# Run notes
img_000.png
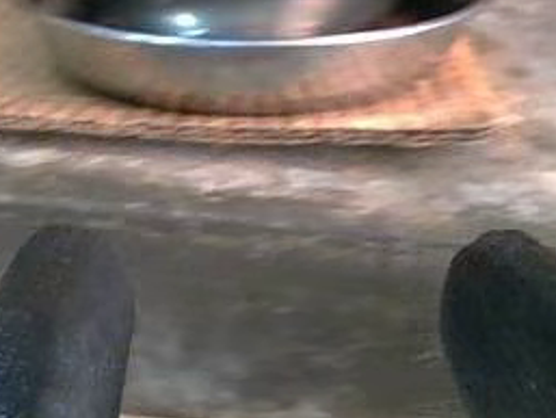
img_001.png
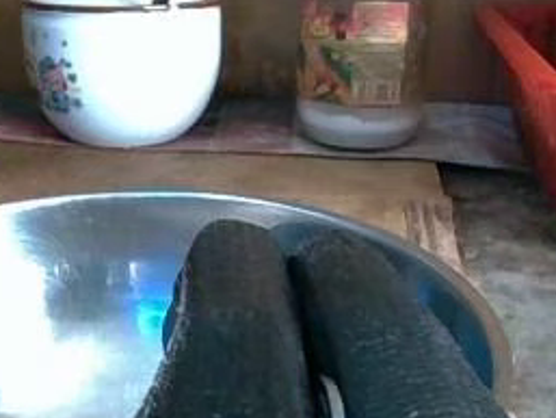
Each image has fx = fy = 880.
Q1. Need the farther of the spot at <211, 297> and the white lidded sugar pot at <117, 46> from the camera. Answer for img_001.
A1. The white lidded sugar pot at <117, 46>

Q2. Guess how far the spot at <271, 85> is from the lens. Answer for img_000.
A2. 25.4 cm

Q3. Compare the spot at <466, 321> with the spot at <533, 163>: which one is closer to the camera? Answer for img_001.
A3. The spot at <466, 321>

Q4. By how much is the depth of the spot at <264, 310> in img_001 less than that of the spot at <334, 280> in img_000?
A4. 16.5 cm

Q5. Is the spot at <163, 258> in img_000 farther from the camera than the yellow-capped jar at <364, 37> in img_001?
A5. No

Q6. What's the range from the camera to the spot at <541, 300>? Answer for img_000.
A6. 8.5 cm

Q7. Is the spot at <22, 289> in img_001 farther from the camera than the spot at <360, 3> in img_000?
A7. No

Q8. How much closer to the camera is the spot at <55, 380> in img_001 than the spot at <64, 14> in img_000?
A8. 7.8 cm

